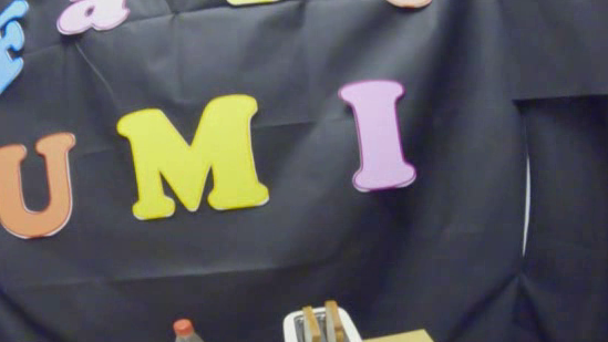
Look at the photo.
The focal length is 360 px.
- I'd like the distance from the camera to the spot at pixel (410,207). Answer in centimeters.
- 87.2 centimeters.
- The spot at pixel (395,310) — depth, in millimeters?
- 878 millimeters.
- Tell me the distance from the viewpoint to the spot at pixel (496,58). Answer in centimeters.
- 82.5 centimeters.
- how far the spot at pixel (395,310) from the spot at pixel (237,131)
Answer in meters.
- 0.679 meters.
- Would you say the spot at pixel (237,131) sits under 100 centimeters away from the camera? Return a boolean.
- True
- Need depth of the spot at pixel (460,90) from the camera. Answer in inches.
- 33.4 inches.
